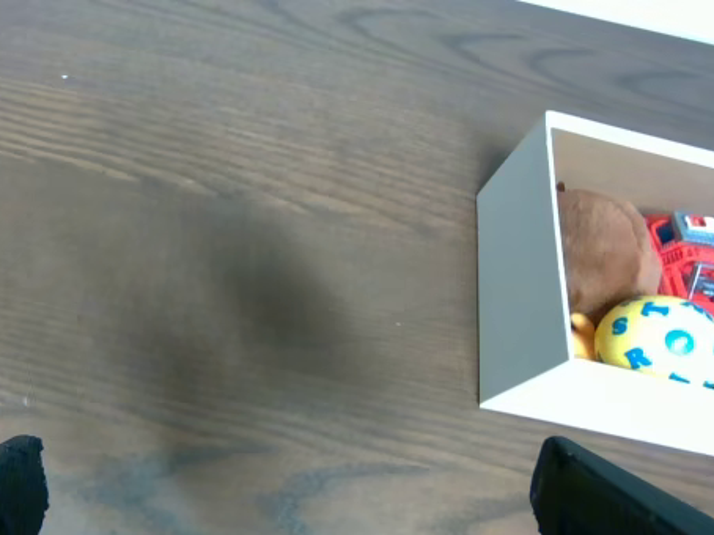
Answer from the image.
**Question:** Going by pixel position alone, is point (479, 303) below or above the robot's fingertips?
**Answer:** above

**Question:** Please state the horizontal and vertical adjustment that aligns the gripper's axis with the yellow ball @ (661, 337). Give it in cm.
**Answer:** right 21.3 centimeters; down 8.0 centimeters

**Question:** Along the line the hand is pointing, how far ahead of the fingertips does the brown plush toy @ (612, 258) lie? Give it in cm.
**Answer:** about 22.9 centimeters

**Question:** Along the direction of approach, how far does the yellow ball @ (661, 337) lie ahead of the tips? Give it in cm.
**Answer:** about 17.2 centimeters

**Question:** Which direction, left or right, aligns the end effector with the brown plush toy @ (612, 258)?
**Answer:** right

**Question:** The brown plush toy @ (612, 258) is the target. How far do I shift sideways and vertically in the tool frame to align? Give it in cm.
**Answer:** right 21.1 centimeters; down 5.6 centimeters

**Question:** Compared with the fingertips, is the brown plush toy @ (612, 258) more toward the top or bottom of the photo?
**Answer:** top

